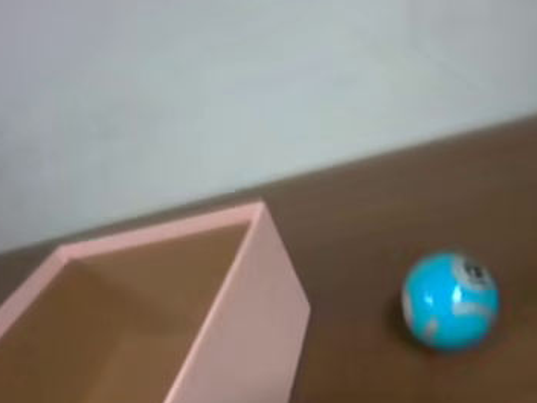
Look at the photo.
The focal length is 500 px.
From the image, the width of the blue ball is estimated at 2 inches.
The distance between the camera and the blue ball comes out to 11 inches.
